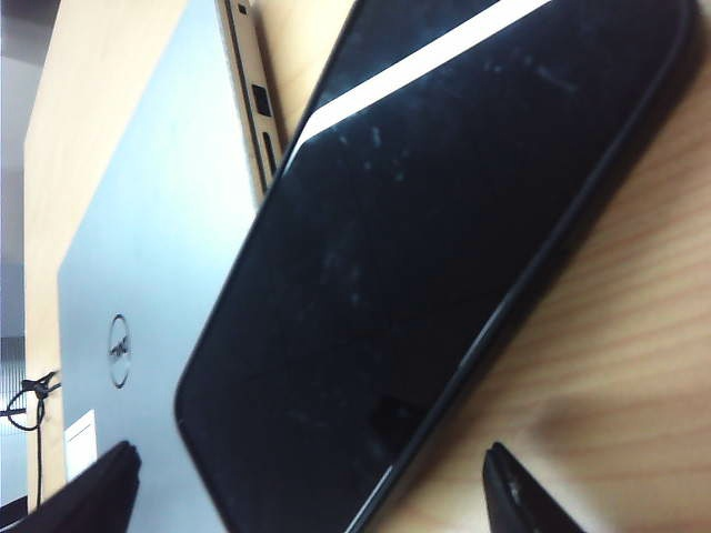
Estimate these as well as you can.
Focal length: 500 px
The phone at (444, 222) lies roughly 5 cm from the fingertips.
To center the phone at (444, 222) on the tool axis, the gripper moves 3 cm to the right and 3 cm up.
